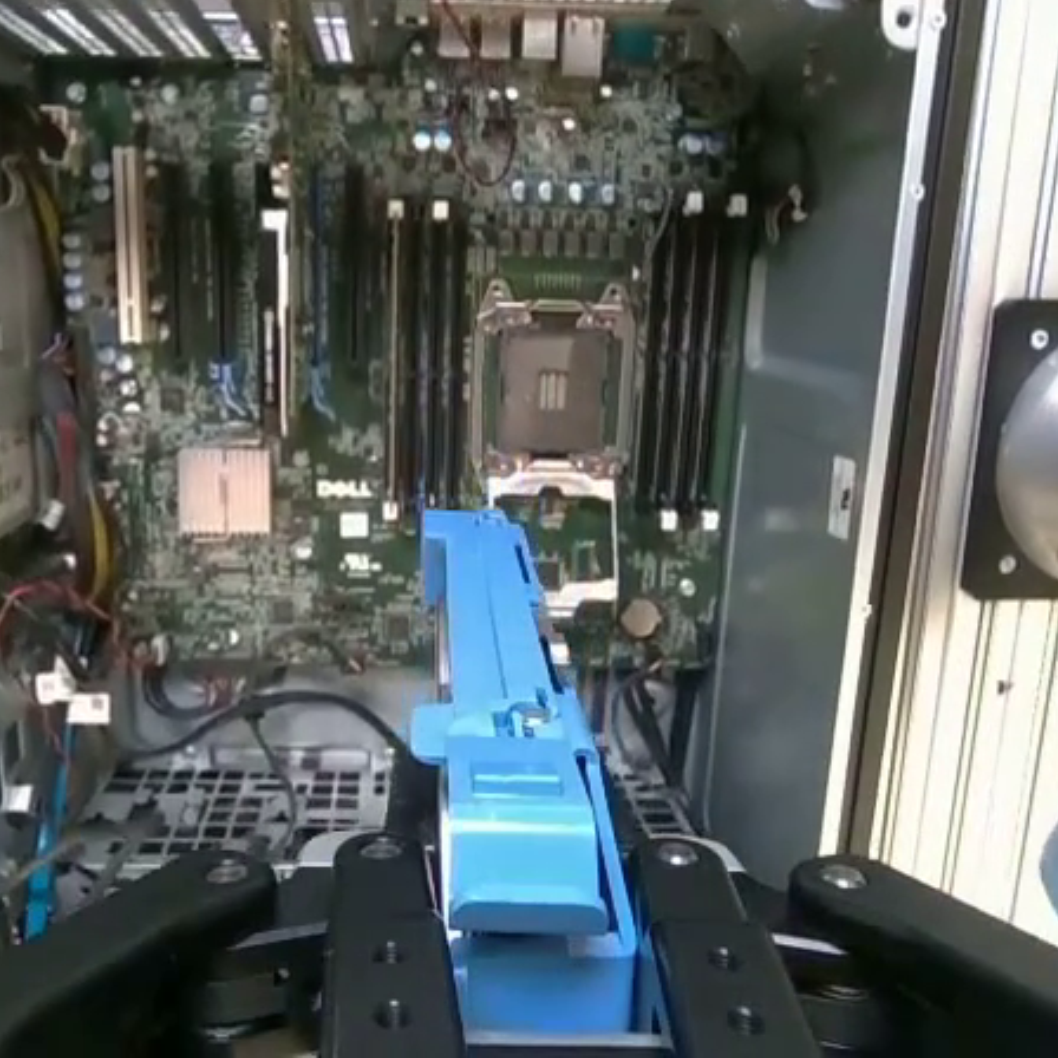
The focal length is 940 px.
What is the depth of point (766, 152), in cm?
42.8
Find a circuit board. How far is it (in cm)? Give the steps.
Pixel: (374, 206)
Edge pixels: (92, 384), (738, 343)
Size in pixels = sqrt((738 - 92)**2 + (384 - 343)**2) = 647 px
Physical size ~ 31.4 cm
Depth = focal length * physical size / size in pixels = 940 * 31.4 / 647 = 45.6 cm
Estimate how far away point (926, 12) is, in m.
0.288
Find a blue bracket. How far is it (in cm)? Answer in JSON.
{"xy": [537, 898], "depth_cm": 10.6}
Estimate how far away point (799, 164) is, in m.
0.402
